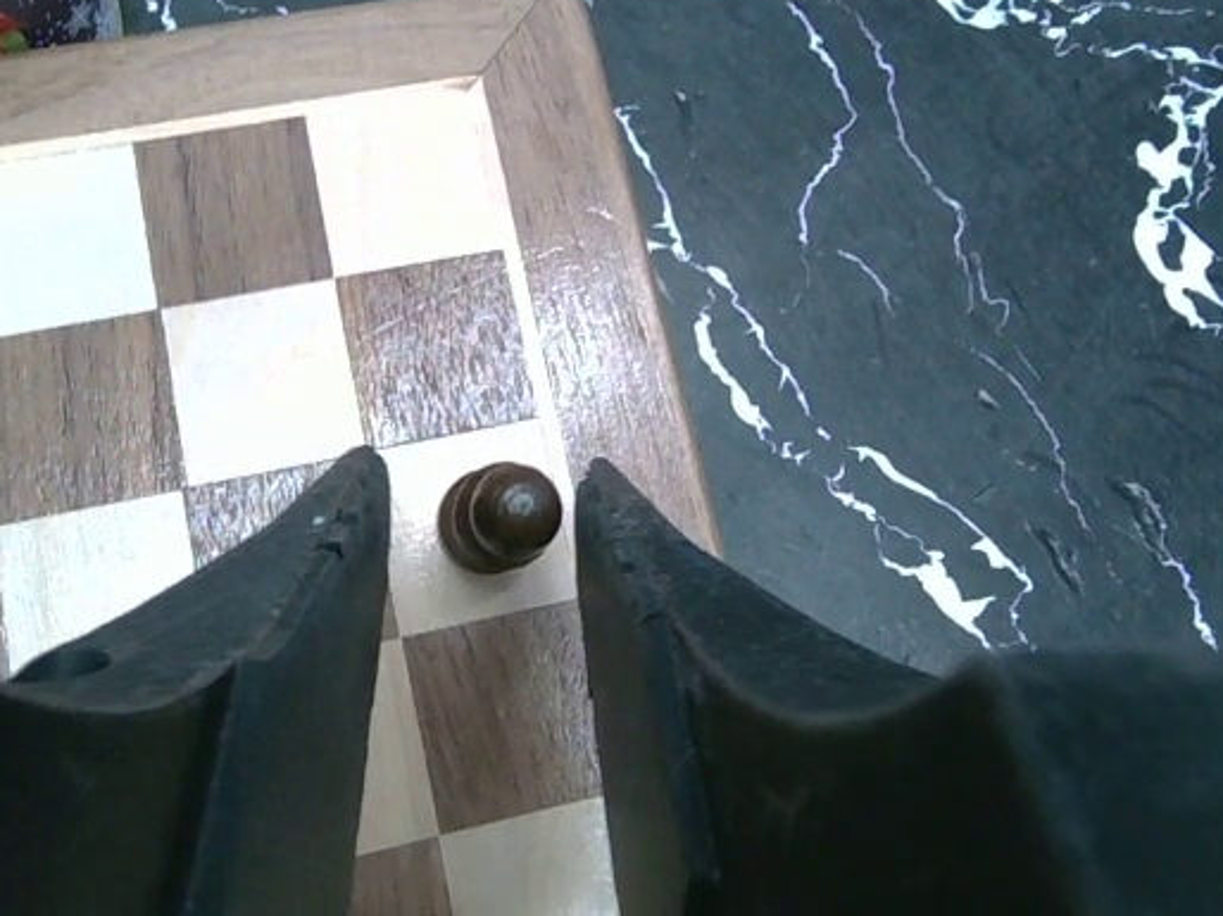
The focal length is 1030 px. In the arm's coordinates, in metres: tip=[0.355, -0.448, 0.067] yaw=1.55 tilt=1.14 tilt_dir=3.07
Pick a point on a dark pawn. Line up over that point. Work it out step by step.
Dark pawn: pixel (503, 505)
Going straight down, the gripper lands at: (474, 484)
Offset right in the picture ≈ 0.004 m
Offset up in the picture ≈ -0.004 m
Picture right, in the arm's axes = (cos(yaw), sin(yaw)) = (cos(1.55), sin(1.55)) = (0.021, 1.000)
Picture up, in the arm's axes = (-sin(yaw), cos(yaw)) = (-1.000, 0.021)
Move = offset right × picture right + offset up × picture up = 0.004 × (0.021, 1.000) + (-0.004) × (-1.000, 0.021) = (0.004, 0.004) m
Target = tip + move = (0.355, -0.448) + (0.004, 0.004) = (0.359, -0.444) m
Distance to move = √(0.004² + 0.004²) = 0.006 m
Lined up to begin with (within 0.02 m)? 0.006 < 0.02, so yes
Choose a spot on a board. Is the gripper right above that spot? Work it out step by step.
Board: pixel (201, 255)
Going straight down, the gripper lands at: (474, 484)
Offset right in the picture ≈ -0.046 m
Offset up in the picture ≈ 0.040 m
Picture right, in the arm's axes = (cos(yaw), sin(yaw)) = (cos(1.55), sin(1.55)) = (0.021, 1.000)
Picture up, in the arm's axes = (-sin(yaw), cos(yaw)) = (-1.000, 0.021)
Move = offset right × picture right + offset up × picture up = -0.046 × (0.021, 1.000) + 0.040 × (-1.000, 0.021) = (-0.041, -0.045) m
Target = tip + move = (0.355, -0.448) + (-0.041, -0.045) = (0.314, -0.493) m
Distance to move = √((-0.041)² + (-0.045)²) = 0.061 m
Lined up (within 0.02 m)? 0.061 ≥ 0.02, so no
